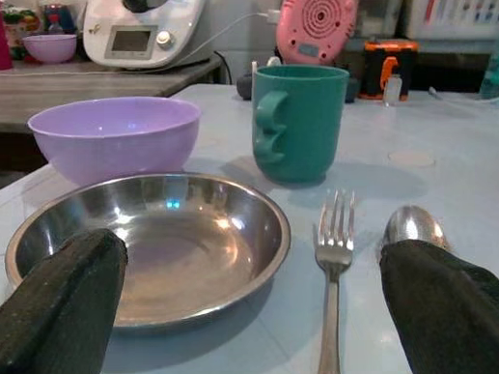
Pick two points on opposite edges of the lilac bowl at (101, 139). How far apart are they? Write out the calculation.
Physical size: about 12.1 cm
Edges: (41, 150), (198, 124)
Size in pixels = sqrt((198 - 41)^2 + (150 - 124)^2) = 159 px
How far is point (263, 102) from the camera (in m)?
0.294
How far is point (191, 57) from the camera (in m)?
0.880
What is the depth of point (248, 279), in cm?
22.3
